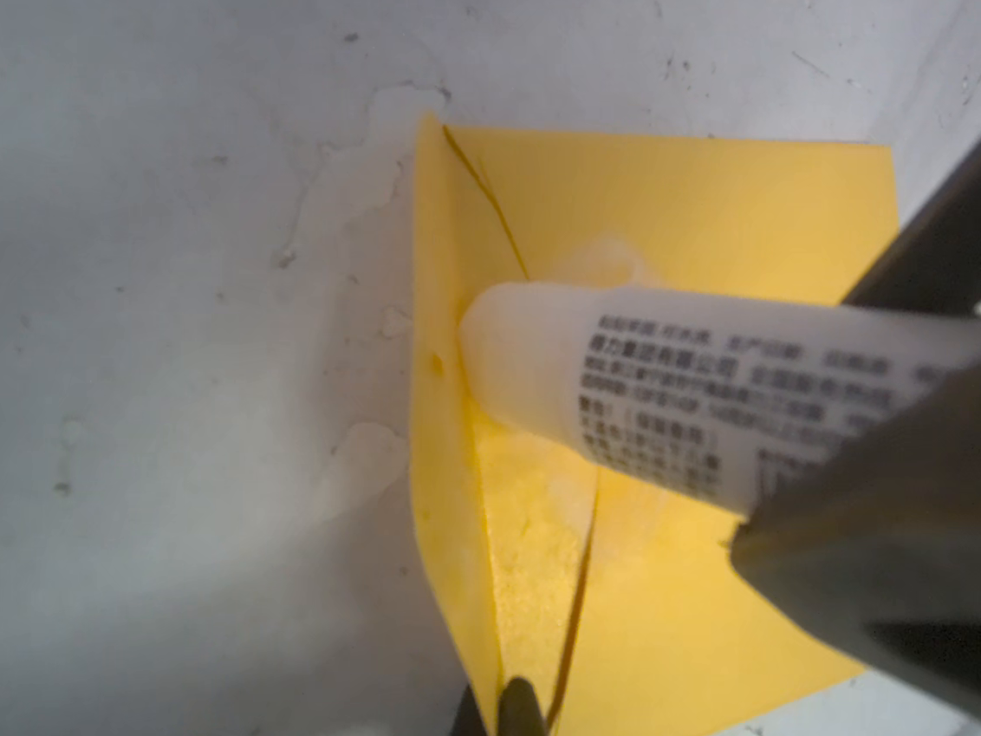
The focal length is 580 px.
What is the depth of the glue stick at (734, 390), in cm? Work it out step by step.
True size ≈ 2.3 cm
Edge pixels: (723, 507), (743, 298)
Size in the image = sqrt((743 - 723)^2 + (507 - 298)^2) = 210 px
Depth = focal length * true size / size in the image = 580 * 2.3 / 210 = 6.4 cm
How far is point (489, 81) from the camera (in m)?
0.103
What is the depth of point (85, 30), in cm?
8.0
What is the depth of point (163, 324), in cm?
8.3
